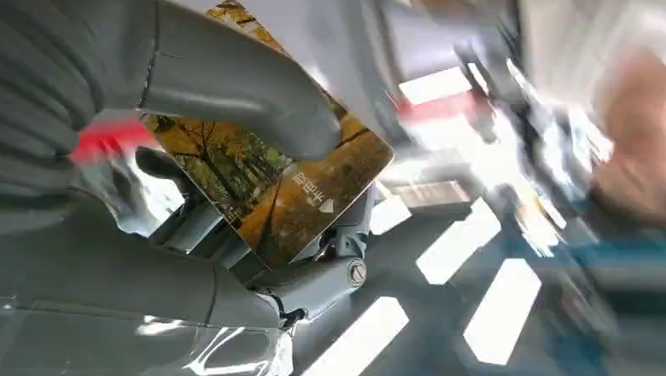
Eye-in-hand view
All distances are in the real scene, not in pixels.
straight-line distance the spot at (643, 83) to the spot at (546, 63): 0.177 meters.
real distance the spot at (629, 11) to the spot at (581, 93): 0.163 meters.
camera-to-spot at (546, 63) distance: 0.792 meters.
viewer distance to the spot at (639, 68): 0.702 meters.
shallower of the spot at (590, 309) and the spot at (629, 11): The spot at (629, 11).
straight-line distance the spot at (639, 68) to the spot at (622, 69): 0.026 meters.
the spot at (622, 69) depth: 0.720 meters.
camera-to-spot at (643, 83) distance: 0.701 meters.
